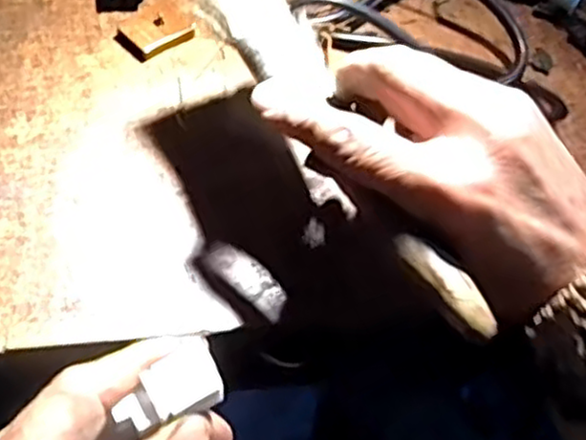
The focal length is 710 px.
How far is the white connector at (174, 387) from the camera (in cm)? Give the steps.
Edge pixels: (111, 413), (218, 368)
Real size ≈ 3.7 cm
Size in the image = √((218 − 111)² + (413 − 368)²) = 116 px
Distance = focal length × real size ÷ size in the image = 710 × 3.7 ÷ 116 = 22.6 cm
